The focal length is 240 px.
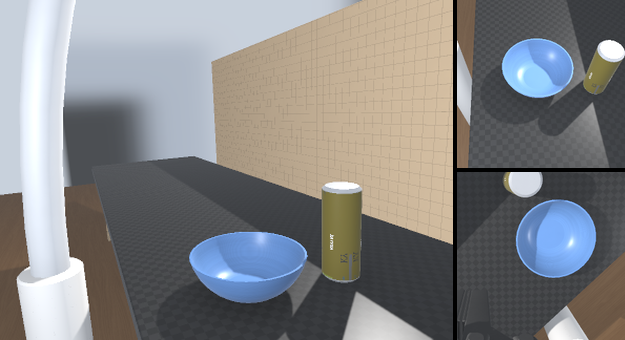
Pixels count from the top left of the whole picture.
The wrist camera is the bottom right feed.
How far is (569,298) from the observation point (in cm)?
59.4

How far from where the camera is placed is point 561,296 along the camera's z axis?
589 mm

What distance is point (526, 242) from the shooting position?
517 millimetres

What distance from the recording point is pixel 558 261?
0.539 metres

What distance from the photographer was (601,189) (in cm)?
53.1

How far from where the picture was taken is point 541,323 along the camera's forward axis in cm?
59.9

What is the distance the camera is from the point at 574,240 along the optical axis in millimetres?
538
